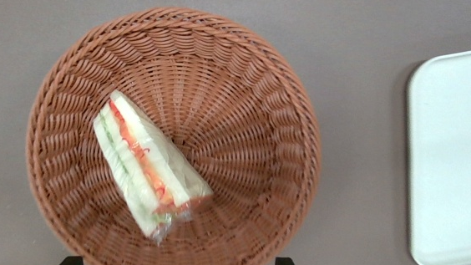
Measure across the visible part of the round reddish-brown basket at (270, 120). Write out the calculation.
Real size ≈ 28.6 cm
Edge pixels: (74, 250), (274, 50)
Size in pixels = sqrt((274 - 74)^2 + (250 - 50)^2) = 283 px
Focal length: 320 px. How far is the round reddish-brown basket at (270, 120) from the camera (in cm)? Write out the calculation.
Distance = focal length * real size / size in pixels = 320 * 28.6 / 283 = 32.3 cm
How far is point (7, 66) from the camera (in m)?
0.35
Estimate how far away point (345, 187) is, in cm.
39.0
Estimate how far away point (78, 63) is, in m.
0.30
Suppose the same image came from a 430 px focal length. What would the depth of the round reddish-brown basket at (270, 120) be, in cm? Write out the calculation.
Distance = focal length * real size / size in pixels = 430 * 28.6 / 283 = 43.5 cm
